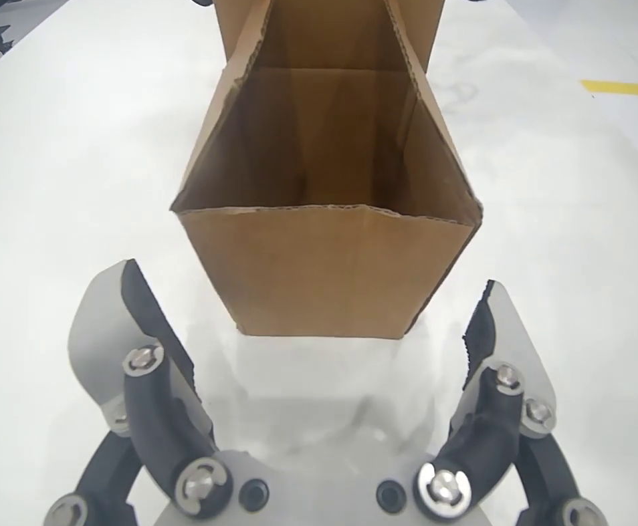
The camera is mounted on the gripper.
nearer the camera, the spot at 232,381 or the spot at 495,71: spot at 232,381
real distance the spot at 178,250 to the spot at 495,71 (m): 0.332
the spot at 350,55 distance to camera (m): 0.113
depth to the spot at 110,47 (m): 0.329
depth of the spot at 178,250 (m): 0.180
